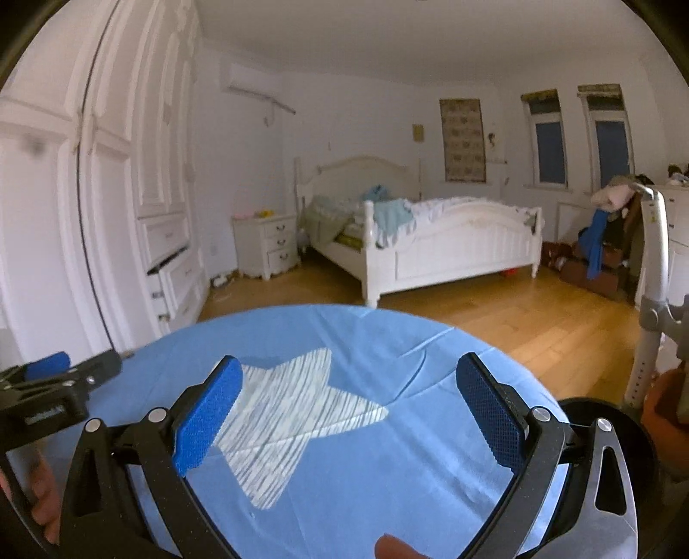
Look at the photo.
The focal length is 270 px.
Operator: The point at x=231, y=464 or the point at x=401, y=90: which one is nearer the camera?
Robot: The point at x=231, y=464.
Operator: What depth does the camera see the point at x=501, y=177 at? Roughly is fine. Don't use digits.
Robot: Three hundred thirty-one centimetres.
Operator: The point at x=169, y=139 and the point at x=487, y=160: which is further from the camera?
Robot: The point at x=487, y=160.
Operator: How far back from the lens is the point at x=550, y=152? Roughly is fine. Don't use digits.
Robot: Two hundred forty-six centimetres.
